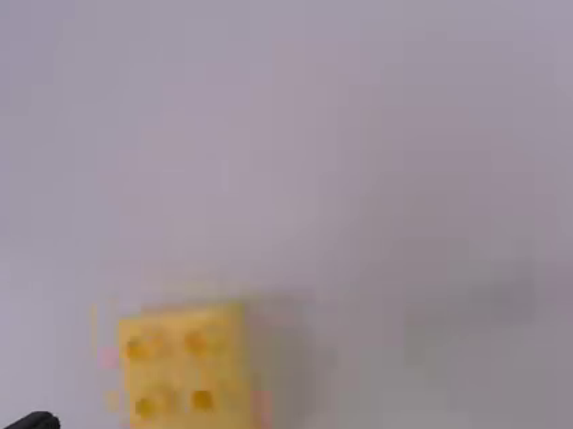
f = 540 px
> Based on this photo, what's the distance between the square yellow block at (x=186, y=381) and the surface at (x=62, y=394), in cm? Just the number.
5.4
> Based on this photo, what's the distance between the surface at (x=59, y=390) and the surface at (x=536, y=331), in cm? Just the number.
14.4
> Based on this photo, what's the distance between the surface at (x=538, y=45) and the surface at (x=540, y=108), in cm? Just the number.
1.7
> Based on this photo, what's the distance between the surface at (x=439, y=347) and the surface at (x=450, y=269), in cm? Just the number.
2.3
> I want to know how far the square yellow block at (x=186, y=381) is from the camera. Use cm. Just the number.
13.8
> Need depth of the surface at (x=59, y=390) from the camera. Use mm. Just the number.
167
